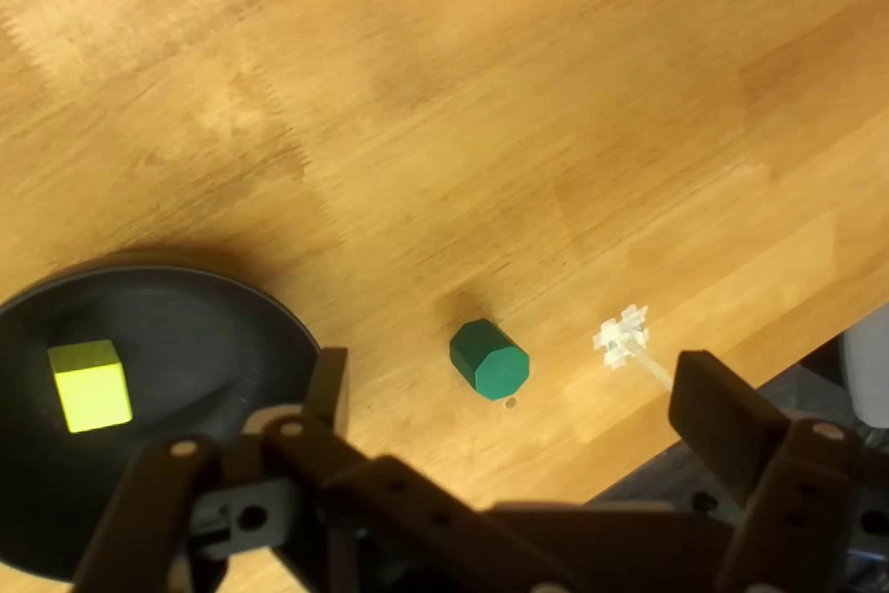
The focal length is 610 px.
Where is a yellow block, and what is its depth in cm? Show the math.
Location: (95, 391)
Edge pixels: (82, 343), (99, 429)
Size in the image = √((99 − 82)² + (429 − 343)²) = 88 px
Real size ≈ 4.3 cm
Distance from the camera = focal length × real size ÷ size in the image = 610 × 4.3 ÷ 88 = 29.8 cm
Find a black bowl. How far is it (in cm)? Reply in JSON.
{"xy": [186, 329], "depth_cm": 32.4}
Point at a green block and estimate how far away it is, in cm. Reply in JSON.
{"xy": [492, 362], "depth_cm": 36.6}
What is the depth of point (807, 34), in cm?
39.8
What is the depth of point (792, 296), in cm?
50.9
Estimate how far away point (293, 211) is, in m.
0.321
